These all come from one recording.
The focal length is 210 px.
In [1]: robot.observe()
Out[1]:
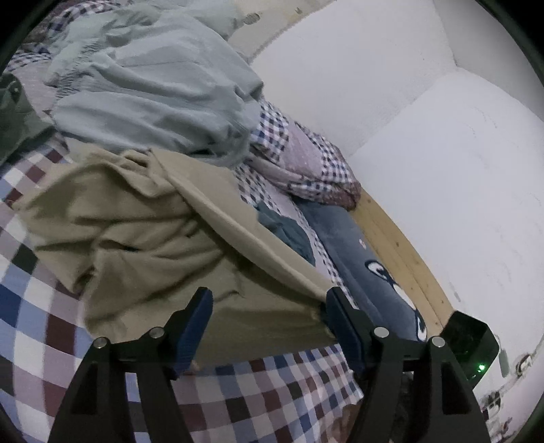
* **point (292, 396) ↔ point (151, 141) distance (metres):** 0.371
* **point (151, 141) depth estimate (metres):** 0.225
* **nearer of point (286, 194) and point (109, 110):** point (109, 110)
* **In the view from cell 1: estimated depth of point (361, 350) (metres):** 0.065
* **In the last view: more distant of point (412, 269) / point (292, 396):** point (412, 269)
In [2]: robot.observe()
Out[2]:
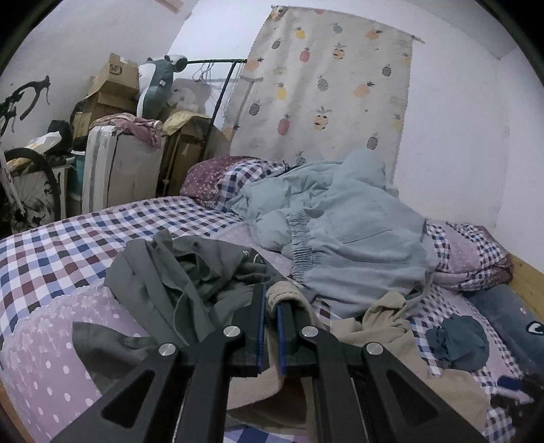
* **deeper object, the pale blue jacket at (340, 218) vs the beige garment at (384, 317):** pale blue jacket
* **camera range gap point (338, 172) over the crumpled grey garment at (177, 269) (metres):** 0.423
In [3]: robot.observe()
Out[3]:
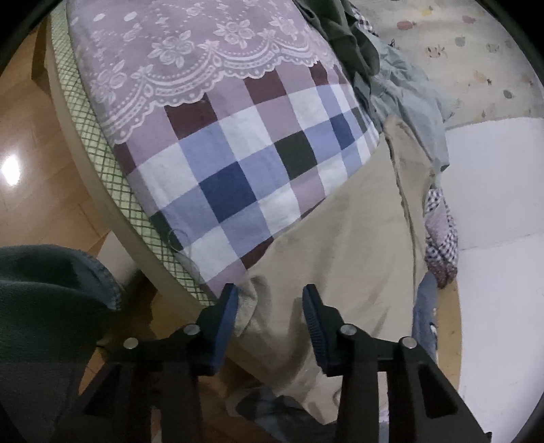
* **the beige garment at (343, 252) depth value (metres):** 0.152
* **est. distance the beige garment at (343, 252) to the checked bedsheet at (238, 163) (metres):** 0.100
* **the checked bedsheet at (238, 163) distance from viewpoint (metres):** 0.108
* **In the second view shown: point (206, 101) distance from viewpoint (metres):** 1.340
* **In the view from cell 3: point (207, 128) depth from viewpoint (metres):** 0.097
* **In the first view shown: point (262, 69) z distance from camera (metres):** 0.899
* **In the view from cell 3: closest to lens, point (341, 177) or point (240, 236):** point (240, 236)
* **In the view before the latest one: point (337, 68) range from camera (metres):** 1.032
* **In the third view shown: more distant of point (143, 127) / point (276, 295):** point (276, 295)
